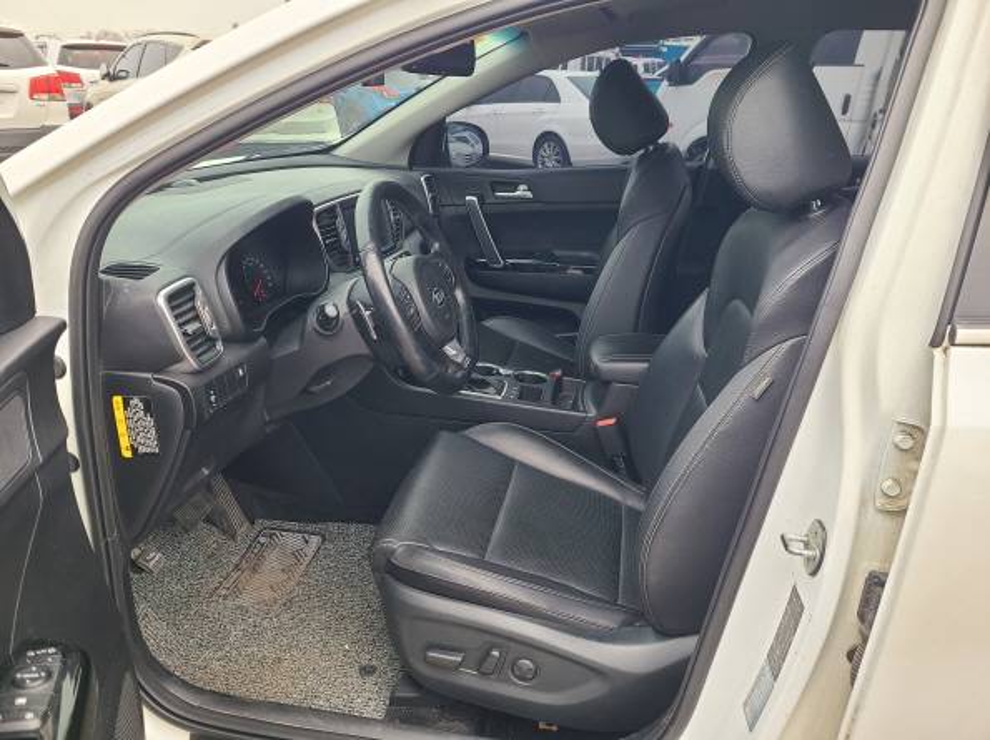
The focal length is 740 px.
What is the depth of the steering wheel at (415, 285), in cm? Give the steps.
Opposite edges: (382, 179), (450, 393)
Actual size ~ 37.9 cm
Apparent size = sqrt((450 - 382)**2 + (393 - 179)**2) = 225 px
Depth = focal length * actual size / apparent size = 740 * 37.9 / 225 = 124.6 cm
